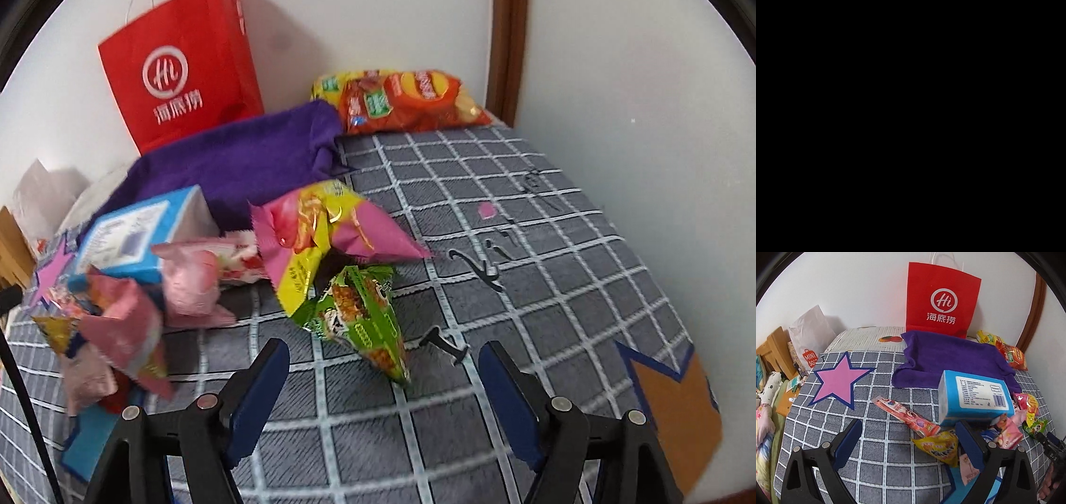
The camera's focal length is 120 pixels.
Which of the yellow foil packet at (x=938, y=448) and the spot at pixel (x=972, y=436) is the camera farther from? yellow foil packet at (x=938, y=448)
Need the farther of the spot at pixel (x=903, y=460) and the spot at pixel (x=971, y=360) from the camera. spot at pixel (x=971, y=360)
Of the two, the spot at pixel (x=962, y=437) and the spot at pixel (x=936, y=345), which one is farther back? spot at pixel (x=936, y=345)
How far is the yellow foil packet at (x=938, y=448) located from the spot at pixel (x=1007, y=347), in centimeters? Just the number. 46.4
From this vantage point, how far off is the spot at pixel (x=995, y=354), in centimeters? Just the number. 33.7
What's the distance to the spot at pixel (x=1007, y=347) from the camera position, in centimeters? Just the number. 33.1
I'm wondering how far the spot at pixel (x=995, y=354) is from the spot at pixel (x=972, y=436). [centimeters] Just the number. 40.4
